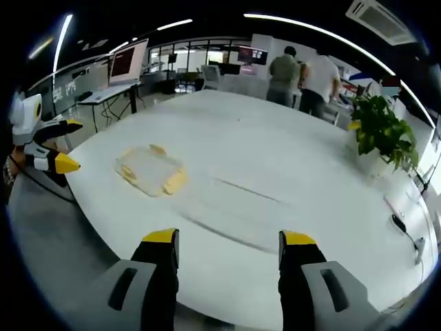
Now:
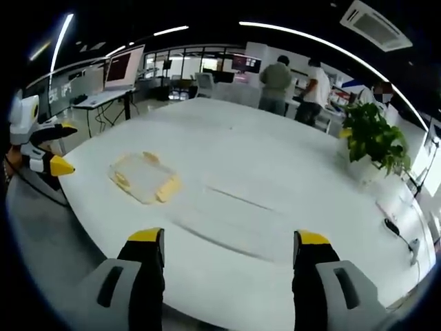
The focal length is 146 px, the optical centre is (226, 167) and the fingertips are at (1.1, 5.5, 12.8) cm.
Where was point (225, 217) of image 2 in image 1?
[233, 209]
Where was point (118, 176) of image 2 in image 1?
[125, 170]
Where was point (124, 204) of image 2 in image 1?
[131, 197]
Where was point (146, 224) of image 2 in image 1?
[154, 218]
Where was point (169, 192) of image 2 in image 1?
[177, 185]
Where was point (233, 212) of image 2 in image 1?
[241, 204]
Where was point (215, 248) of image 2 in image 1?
[223, 241]
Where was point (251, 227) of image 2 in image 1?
[258, 219]
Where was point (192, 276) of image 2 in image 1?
[200, 271]
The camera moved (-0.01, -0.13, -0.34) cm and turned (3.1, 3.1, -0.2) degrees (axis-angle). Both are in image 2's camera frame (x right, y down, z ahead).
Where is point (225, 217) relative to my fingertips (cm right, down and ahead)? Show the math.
Match in image 1: (233, 209)
Lens distortion: small
Corrected for the turn = (233, 209) rotated by (-3.1, -3.1, 0.2) degrees = (225, 218)
Parallax in y = 218 - 217 = 1 px, too small to triangulate
Depth by eye ≈ 24.9 cm
Right of the camera ≈ -0.1 cm
Down from the camera ≈ 8.8 cm
From the fingertips = (right, down, depth) - fingertips = (-0.1, 8.8, 24.9) - (1.1, 5.5, 12.8) = (-1.2, 3.3, 12.1) cm
Between the fingers? no
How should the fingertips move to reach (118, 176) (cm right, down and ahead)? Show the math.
Match in image 1: (125, 170)
Lens distortion: too large to triangulate
Depth by eye ≈ 24.5 cm
Right of the camera ≈ -22.4 cm
Down from the camera ≈ 1.9 cm
From the fingertips = (right, down, depth) - fingertips = (-22.4, 1.9, 24.5) - (1.1, 5.5, 12.8) = (-23.5, -3.6, 11.7) cm
Between the fingers? no
